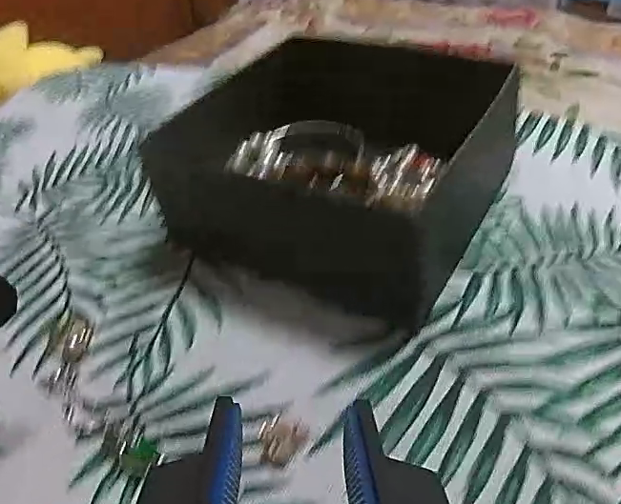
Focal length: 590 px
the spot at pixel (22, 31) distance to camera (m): 0.72
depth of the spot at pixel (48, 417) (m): 0.21
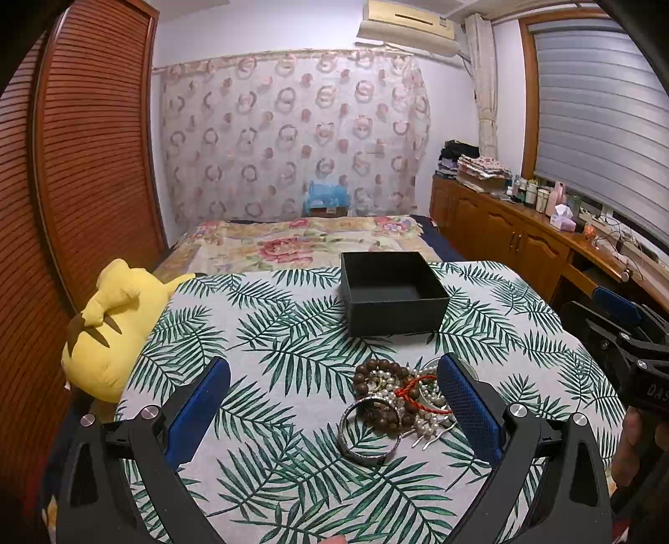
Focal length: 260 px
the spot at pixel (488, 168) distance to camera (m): 1.45
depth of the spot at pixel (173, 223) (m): 2.00
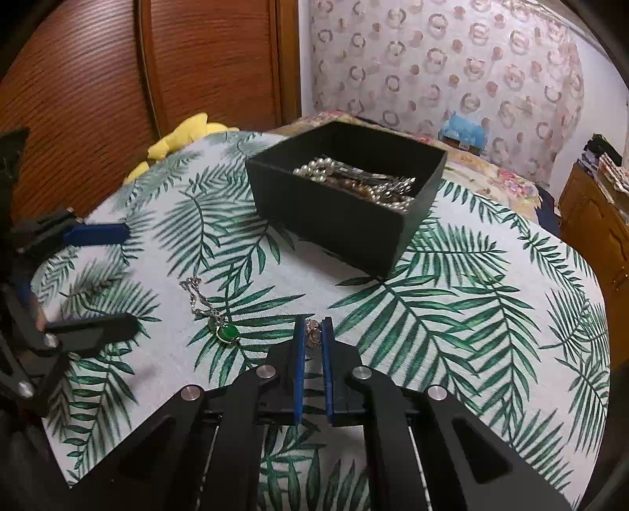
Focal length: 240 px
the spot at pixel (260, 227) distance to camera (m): 0.20
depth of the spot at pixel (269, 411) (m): 0.07
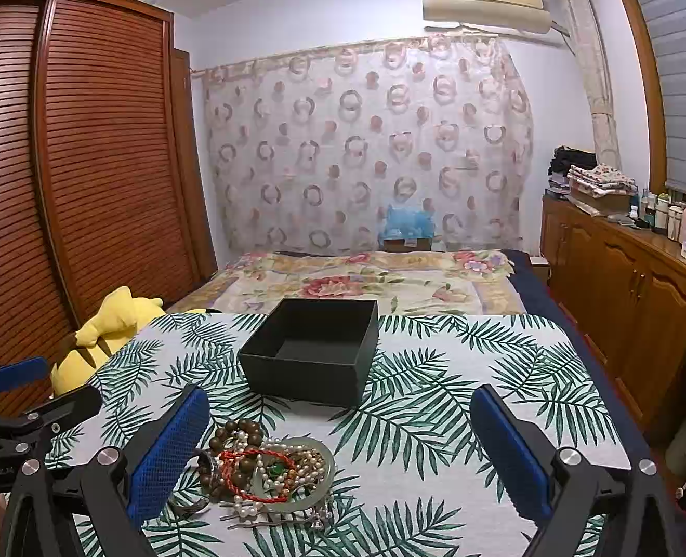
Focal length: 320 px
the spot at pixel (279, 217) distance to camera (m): 2.31
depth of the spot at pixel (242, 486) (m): 0.21
